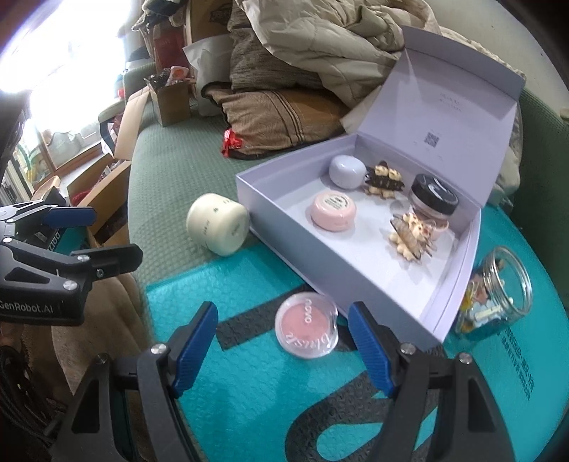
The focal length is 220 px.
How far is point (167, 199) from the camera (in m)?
0.274
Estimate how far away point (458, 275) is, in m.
0.160
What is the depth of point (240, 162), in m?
0.332
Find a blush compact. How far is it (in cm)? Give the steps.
Position in the image: (305, 321)
Edge pixels: (274, 326), (336, 324)
Size in the image = √((336 − 274)² + (326 − 324)²) = 62 px
Actual size ≈ 4.9 cm
Depth = focal length × actual size ÷ size in the image = 220 × 4.9 ÷ 62 = 17.4 cm
